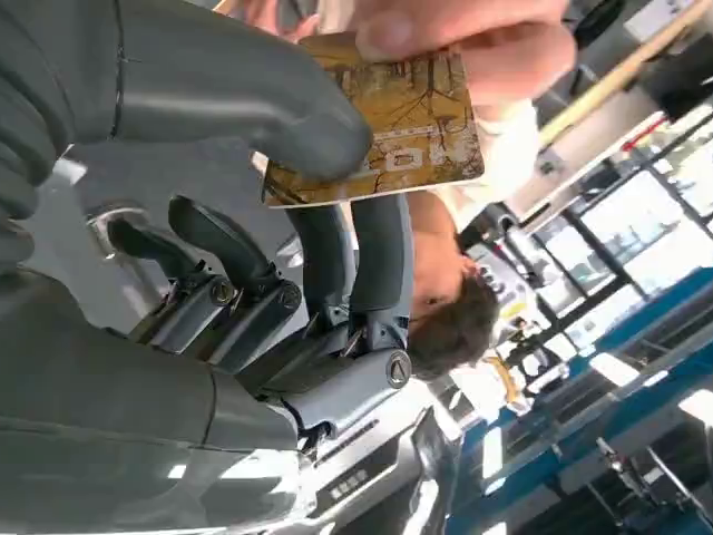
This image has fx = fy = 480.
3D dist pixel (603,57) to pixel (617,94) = 0.32 m.
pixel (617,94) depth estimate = 2.64 m.
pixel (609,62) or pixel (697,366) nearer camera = Pixel (609,62).
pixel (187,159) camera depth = 2.05 m.
